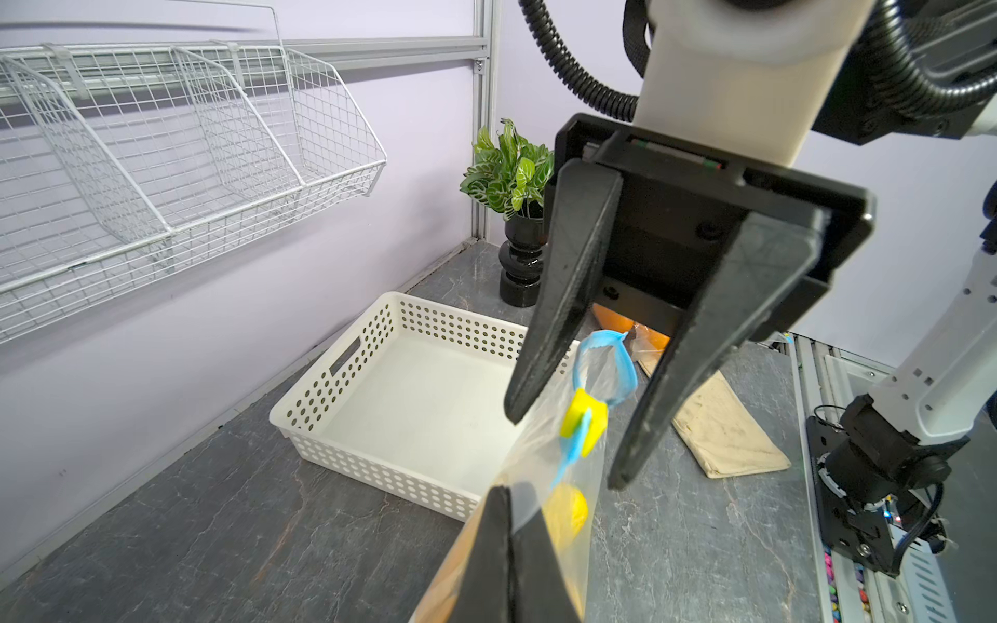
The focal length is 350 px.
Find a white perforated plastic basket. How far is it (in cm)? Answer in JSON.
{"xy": [392, 414], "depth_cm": 49.8}
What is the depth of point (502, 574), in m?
0.07
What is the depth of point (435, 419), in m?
0.50
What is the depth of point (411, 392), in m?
0.53
